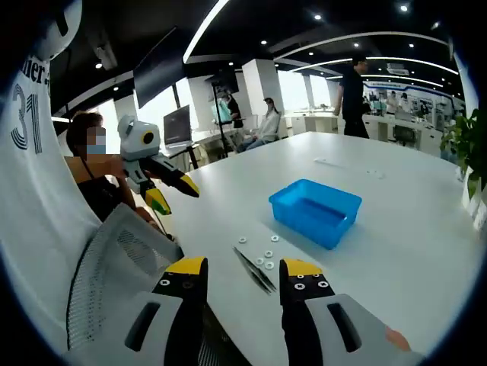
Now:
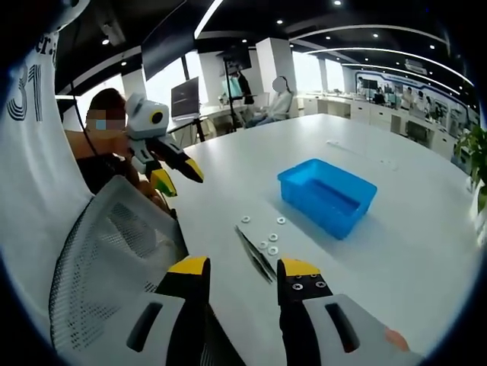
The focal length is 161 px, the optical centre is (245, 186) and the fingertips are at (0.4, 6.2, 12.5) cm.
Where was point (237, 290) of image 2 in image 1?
[240, 302]
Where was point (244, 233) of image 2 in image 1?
[242, 252]
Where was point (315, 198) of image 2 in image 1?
[305, 215]
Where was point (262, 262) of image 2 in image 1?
[260, 276]
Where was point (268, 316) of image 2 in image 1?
[270, 322]
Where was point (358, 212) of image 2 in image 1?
[344, 223]
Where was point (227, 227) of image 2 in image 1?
[226, 247]
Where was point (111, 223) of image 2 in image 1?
[118, 246]
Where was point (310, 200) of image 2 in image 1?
[300, 218]
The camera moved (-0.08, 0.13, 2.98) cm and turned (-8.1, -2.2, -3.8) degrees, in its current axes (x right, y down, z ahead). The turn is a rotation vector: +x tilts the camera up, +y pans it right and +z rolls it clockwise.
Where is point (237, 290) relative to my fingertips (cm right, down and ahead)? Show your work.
In image 1: (240, 302)
Lens distortion: too large to triangulate
Estimated depth ≈ 18.1 cm
Right of the camera ≈ -1.0 cm
Down from the camera ≈ 13.6 cm
From the fingertips = (right, down, depth) - fingertips = (-1.0, 13.6, 18.1) - (0.4, 6.2, 12.5) = (-1.4, 7.4, 5.6) cm
If I closed now, would that point be between the fingertips? no
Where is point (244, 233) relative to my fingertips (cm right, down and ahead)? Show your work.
In image 1: (242, 252)
Lens distortion: small
Without the rotation = (242, 252) rotated by (8.1, 2.2, 3.8) degrees = (245, 227)
Disparity in y = 227 - 233 = -6 px, too small to triangulate
Estimated depth ≈ 26.5 cm
Right of the camera ≈ -0.1 cm
Down from the camera ≈ 8.0 cm
From the fingertips = (right, down, depth) - fingertips = (-0.1, 8.0, 26.5) - (0.4, 6.2, 12.5) = (-0.5, 1.8, 14.0) cm
If I closed now, would that point be between the fingertips? no
